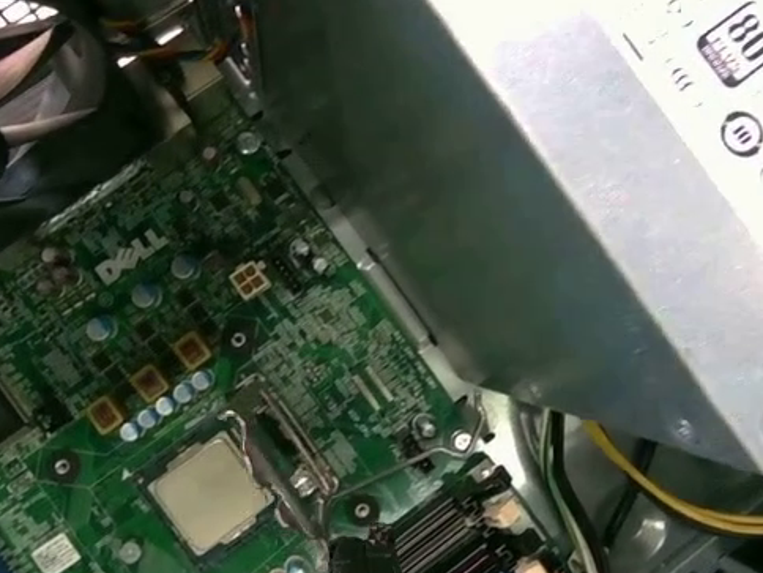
<question>How wide is the cpu, for grasping purposes?</question>
<answer>approx. 1.3 inches</answer>
<question>The motherboard at (60, 387) to the cpu at (207, 493), how far?</question>
<answer>approx. 2.5 inches</answer>
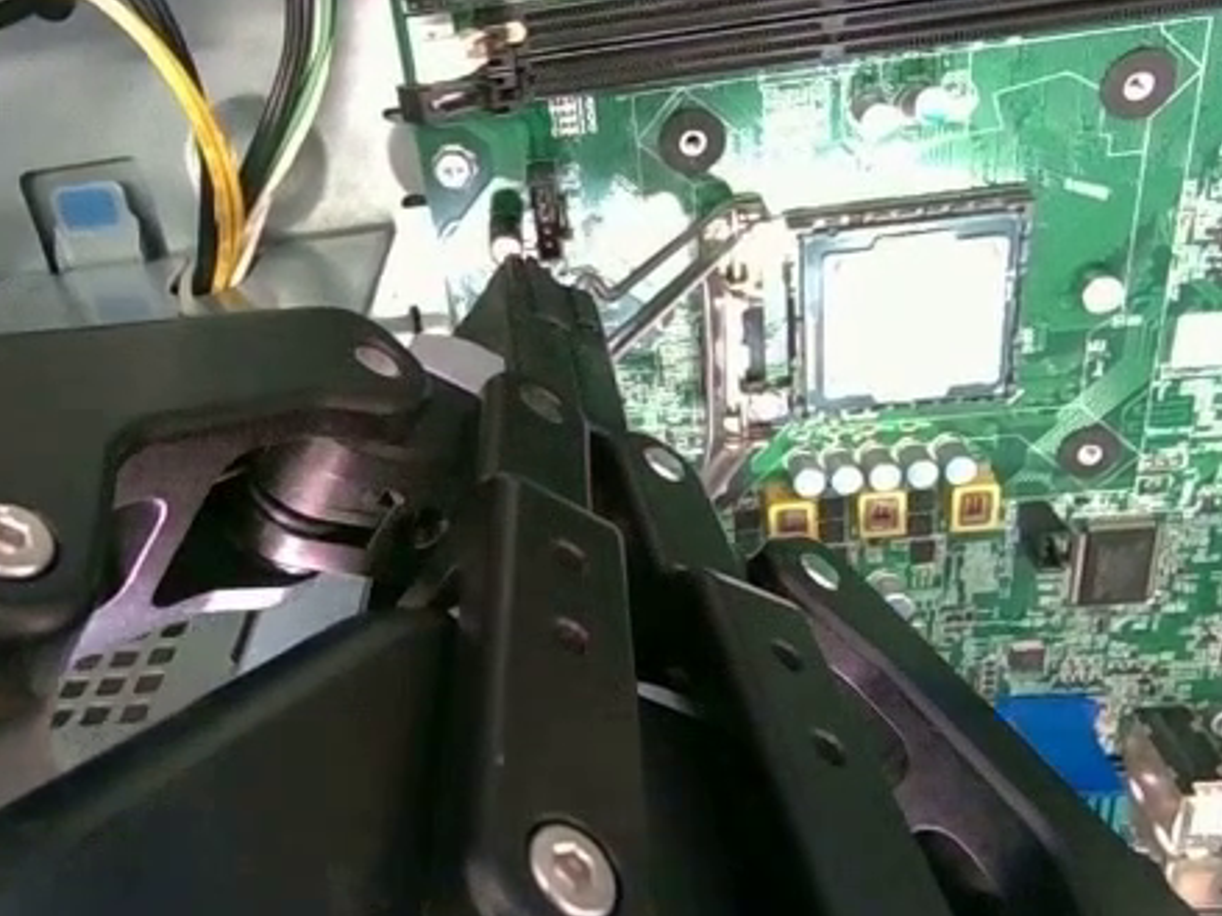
<question>The dark socket at (789, 360) to the cpu at (911, 313), how far?</question>
<answer>approx. 1.0 inches</answer>
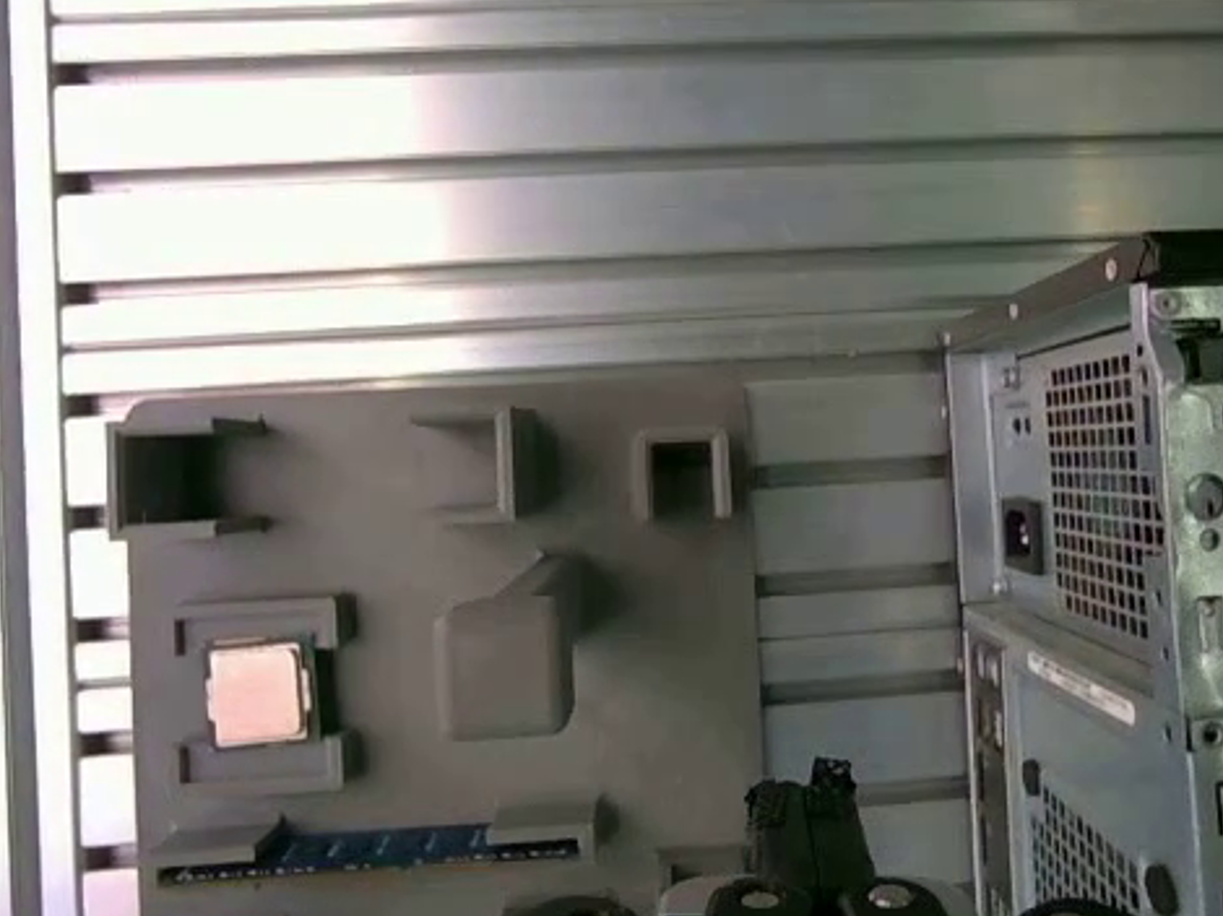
<question>The memory stick at (383, 847) to the cpu at (258, 696), how far?</question>
<answer>approx. 2.6 inches</answer>
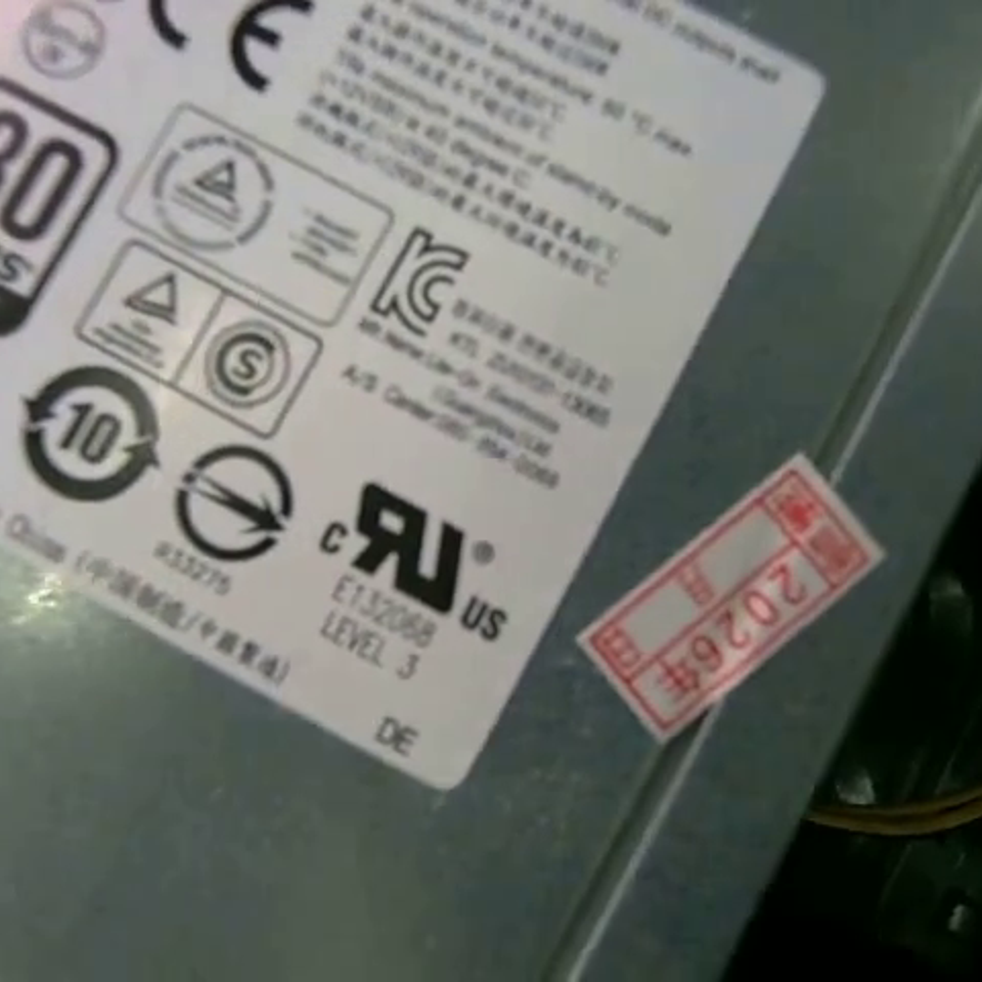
<question>The small red-and-white sticker at (731, 594) to the grey power supply at (109, 821), how far?</question>
<answer>approx. 1.3 inches</answer>
